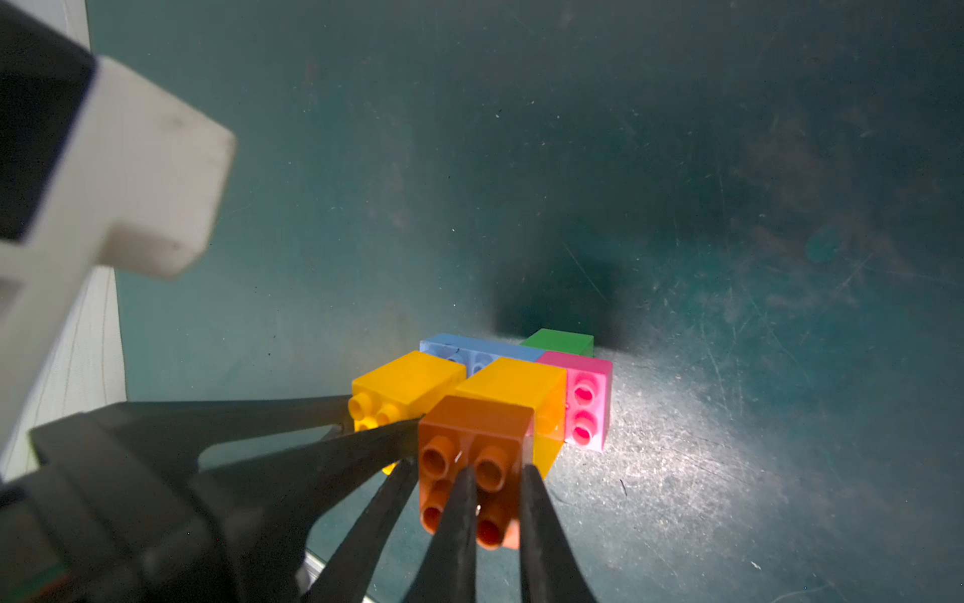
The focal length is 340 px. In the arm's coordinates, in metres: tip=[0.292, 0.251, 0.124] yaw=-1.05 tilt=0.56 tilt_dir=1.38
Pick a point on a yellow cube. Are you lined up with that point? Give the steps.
Yellow cube: at (510, 382)
Going straight down, the gripper lands at: (489, 490)
Gap right in the image ≈ -0.005 m, ignoring height (the point only appears right of the landing spot because of the viewpoint)
Gap up in the image ≈ 0.020 m
Image right, in the arm's axes = (cos(yaw), sin(yaw)) = (cos(-1.05), sin(-1.05)) = (0.498, -0.867)
Image up, in the arm's axes = (-sin(yaw), cos(yaw)) = (0.867, 0.498)
Move = gap right × image right + gap up × image up = -0.005 × (0.498, -0.867) + 0.020 × (0.867, 0.498) = (0.015, 0.014) m
New position = tip + move = (0.292, 0.251) + (0.015, 0.014) = (0.307, 0.265) m
Distance to move = √(0.015² + 0.014²) = 0.021 m
Lined up (within 0.02 m)? 0.021 ≥ 0.02, so no
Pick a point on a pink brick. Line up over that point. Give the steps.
Pink brick: at (587, 371)
Going straight down, the gripper lands at: (489, 490)
Gap right in the image ≈ 0.018 m
Gap up in the image ≈ 0.021 m
Image right, in the arm's axes = (cos(yaw), sin(yaw)) = (cos(-1.05), sin(-1.05)) = (0.498, -0.867)
Image up, in the arm's axes = (-sin(yaw), cos(yaw)) = (0.867, 0.498)
Move = gap right × image right + gap up × image up = 0.018 × (0.498, -0.867) + 0.021 × (0.867, 0.498) = (0.027, -0.005) m
New position = tip + move = (0.292, 0.251) + (0.027, -0.005) = (0.319, 0.246) m
Distance to move = √(0.027² + (-0.005)²) = 0.027 m
Lined up before moving (within 0.02 m)? 0.027 ≥ 0.02, so no
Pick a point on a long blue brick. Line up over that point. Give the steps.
Long blue brick: at (473, 353)
Going straight down, the gripper lands at: (489, 490)
Gap right in the image ≈ -0.035 m
Gap up in the image ≈ 0.019 m
Image right, in the arm's axes = (cos(yaw), sin(yaw)) = (cos(-1.05), sin(-1.05)) = (0.498, -0.867)
Image up, in the arm's axes = (-sin(yaw), cos(yaw)) = (0.867, 0.498)
Move = gap right × image right + gap up × image up = -0.035 × (0.498, -0.867) + 0.019 × (0.867, 0.498) = (-0.001, 0.040) m
New position = tip + move = (0.292, 0.251) + (-0.001, 0.040) = (0.291, 0.291) m
Distance to move = √((-0.001)² + 0.040²) = 0.040 m
Lined up before moving (within 0.02 m)? 0.040 ≥ 0.02, so no
